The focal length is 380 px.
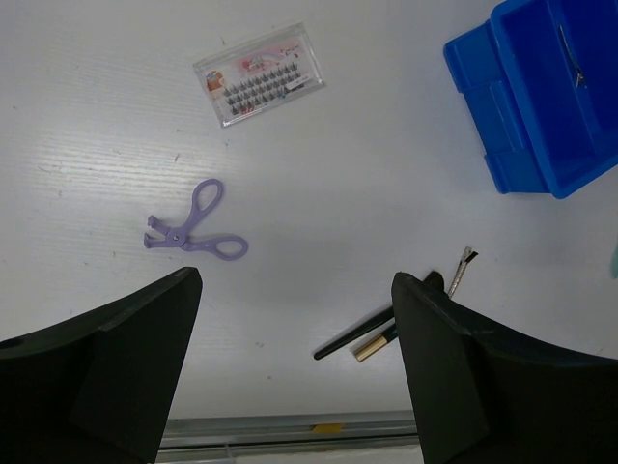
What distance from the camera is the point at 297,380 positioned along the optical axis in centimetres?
42.6

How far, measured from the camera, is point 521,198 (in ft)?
1.546

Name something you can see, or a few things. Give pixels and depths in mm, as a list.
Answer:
- black brushes [347,339]: 428 mm
- lilac scissors [177,237]: 372 mm
- lash card [258,76]: 377 mm
- tabletop [386,193]: 426 mm

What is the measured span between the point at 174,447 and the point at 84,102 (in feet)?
1.187

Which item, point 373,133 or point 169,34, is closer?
point 169,34

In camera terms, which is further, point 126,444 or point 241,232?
point 241,232

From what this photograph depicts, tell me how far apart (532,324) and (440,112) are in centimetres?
30.4

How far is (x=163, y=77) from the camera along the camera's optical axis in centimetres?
35.6

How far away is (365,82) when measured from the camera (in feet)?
1.329

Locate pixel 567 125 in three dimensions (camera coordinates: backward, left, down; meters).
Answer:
(-0.429, -0.296, -0.126)

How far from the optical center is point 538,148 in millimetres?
372

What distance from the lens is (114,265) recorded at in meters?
0.365

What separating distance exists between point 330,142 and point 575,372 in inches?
14.74

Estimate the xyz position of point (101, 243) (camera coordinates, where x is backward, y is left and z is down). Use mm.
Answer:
(-360, 198, 7)

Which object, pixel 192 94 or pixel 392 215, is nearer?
pixel 192 94

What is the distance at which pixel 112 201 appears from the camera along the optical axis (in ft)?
1.174

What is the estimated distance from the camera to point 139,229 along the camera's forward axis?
1.203 ft

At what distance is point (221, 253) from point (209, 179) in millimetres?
76
